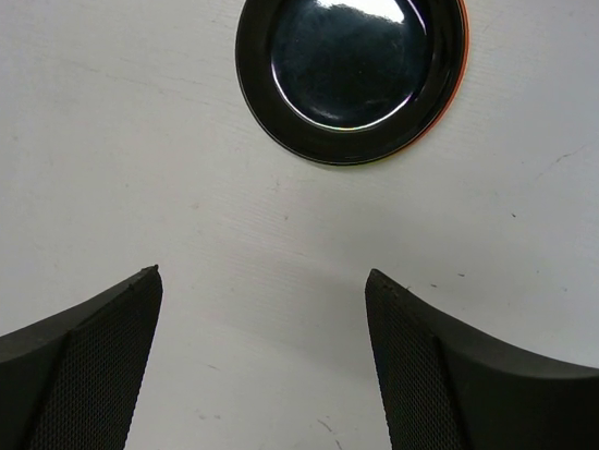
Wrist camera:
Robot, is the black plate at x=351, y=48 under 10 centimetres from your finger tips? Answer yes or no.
no
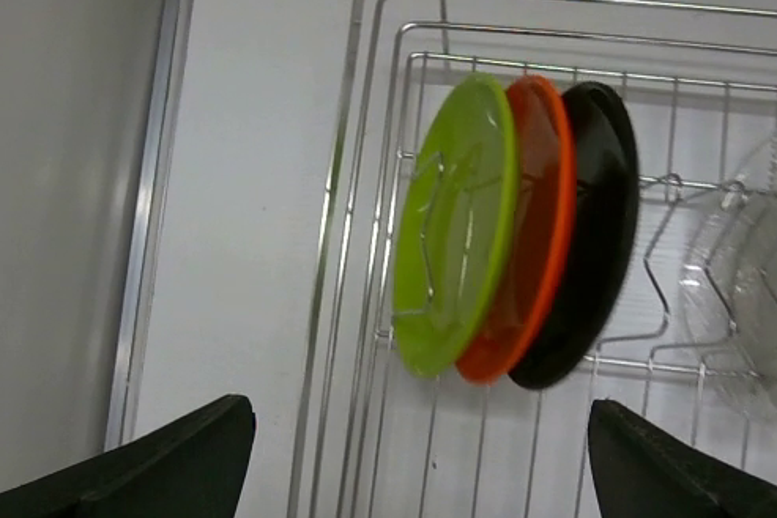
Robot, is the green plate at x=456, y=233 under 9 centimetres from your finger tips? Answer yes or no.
no
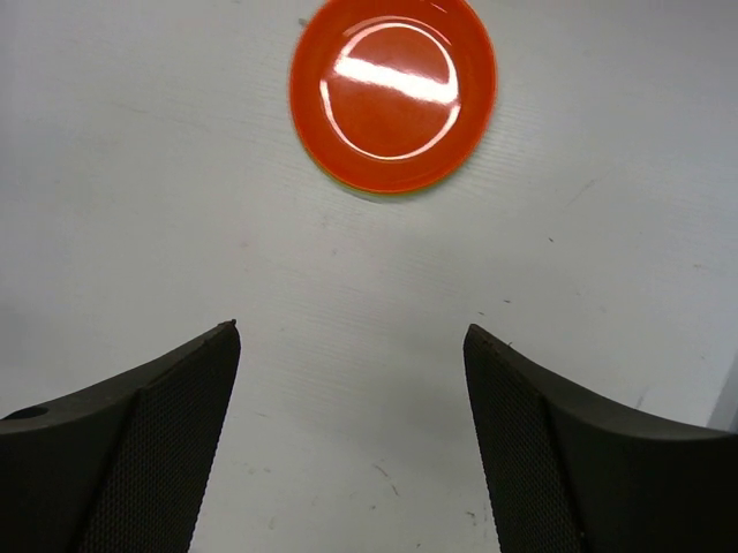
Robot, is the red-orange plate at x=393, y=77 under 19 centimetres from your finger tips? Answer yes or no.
no
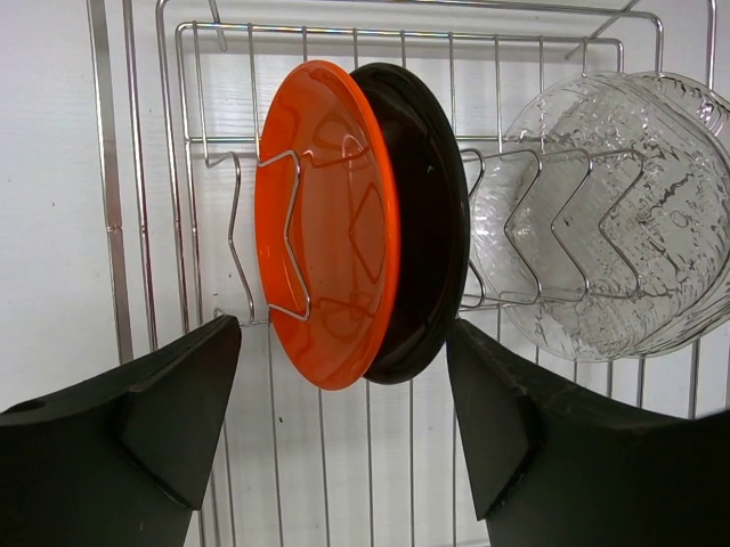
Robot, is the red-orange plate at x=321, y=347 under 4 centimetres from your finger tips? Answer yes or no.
no
